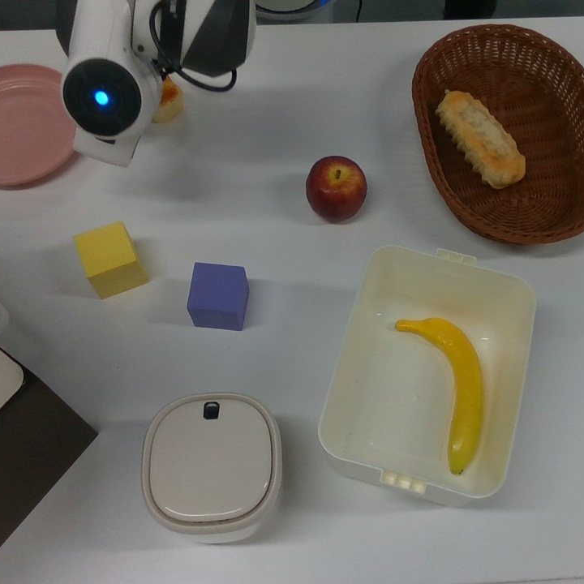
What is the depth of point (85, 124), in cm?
66.7
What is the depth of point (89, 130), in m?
0.673
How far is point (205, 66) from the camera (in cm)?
70.9
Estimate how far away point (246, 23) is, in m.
0.694
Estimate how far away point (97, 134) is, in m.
0.677
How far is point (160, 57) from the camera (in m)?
0.705
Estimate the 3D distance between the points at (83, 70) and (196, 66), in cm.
11.5
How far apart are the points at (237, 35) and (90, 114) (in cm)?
15.7
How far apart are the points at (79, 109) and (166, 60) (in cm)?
10.5
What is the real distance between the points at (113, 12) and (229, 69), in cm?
12.1
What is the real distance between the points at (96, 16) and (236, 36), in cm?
12.7
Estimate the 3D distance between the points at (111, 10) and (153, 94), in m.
0.082
